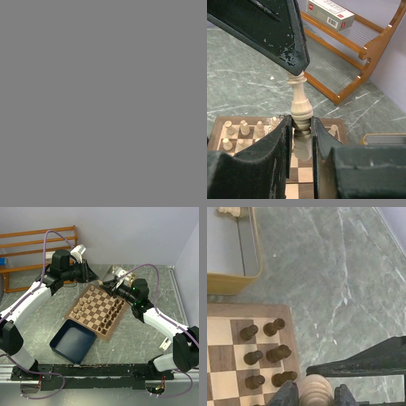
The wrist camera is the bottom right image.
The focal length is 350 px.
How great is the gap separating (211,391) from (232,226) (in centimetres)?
22.9

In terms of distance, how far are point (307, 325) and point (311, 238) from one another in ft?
0.486

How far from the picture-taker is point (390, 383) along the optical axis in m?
0.565

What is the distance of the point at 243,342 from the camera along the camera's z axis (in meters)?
0.425

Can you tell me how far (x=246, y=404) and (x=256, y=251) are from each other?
0.186 metres

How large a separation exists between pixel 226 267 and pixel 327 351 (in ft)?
0.599

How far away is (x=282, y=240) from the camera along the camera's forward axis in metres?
0.541

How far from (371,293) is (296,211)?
182 millimetres

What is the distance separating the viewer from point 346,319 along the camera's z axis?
0.557m

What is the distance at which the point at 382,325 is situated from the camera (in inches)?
23.55

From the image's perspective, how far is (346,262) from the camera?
0.597 meters

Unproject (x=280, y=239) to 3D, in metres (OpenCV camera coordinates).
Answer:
(-0.036, -0.098, 0.539)

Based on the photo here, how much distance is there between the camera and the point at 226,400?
1.281 feet

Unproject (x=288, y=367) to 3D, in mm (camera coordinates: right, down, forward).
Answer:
(-23, 78, 447)

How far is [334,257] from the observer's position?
58.7 cm

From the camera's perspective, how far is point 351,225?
0.636 metres

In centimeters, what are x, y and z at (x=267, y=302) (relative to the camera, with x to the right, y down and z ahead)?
(-5.2, -0.4, 49.1)
